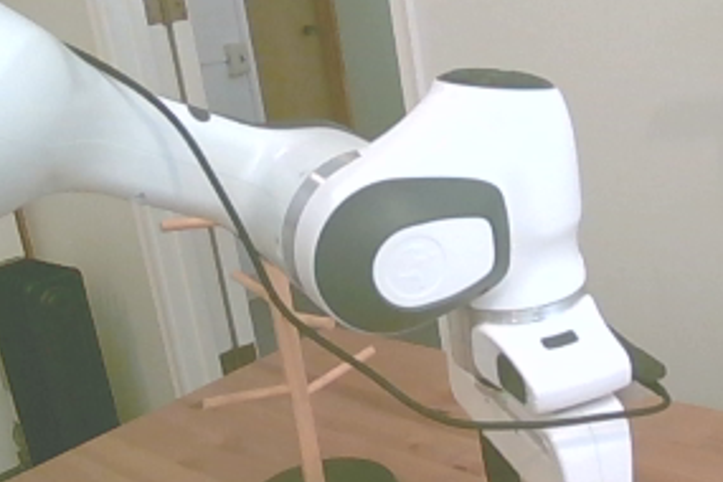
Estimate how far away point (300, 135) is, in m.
0.61
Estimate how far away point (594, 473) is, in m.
0.56
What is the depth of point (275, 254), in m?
0.57
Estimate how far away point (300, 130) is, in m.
0.62
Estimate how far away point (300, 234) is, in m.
0.53
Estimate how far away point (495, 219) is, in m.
0.54
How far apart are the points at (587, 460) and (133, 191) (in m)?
0.29
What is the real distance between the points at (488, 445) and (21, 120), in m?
0.40
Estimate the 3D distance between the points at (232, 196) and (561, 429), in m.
0.23
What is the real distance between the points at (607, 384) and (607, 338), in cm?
3.1
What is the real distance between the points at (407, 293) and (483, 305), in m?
0.07
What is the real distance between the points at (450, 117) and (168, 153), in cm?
16.0
